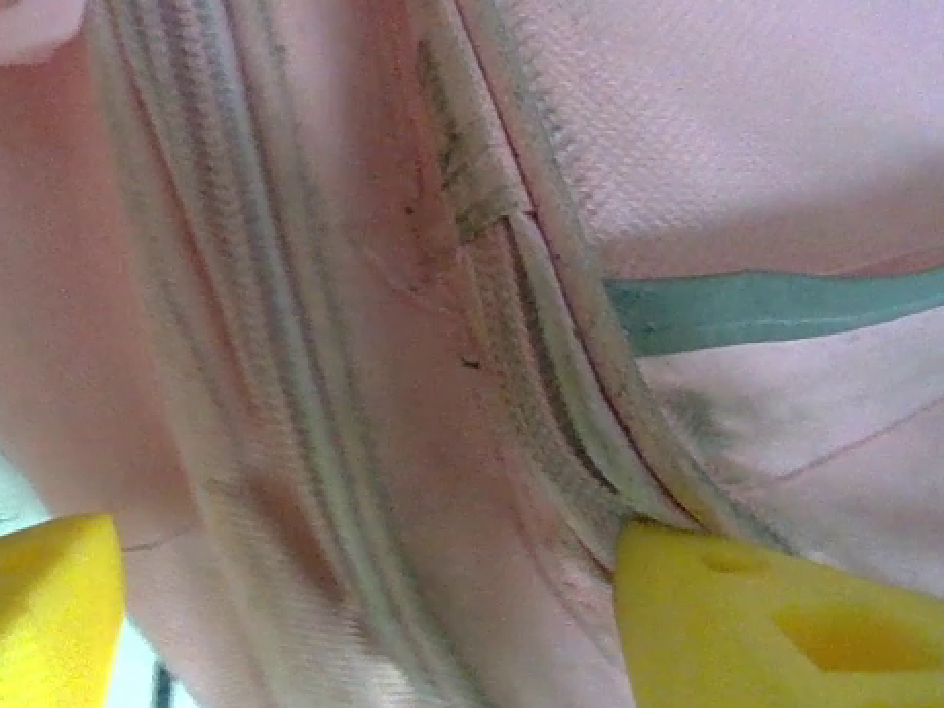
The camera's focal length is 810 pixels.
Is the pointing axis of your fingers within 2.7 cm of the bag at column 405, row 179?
No.
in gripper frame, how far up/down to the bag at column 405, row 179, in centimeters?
3.9 cm up.
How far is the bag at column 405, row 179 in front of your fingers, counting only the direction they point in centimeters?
Approximately 1.9 cm.
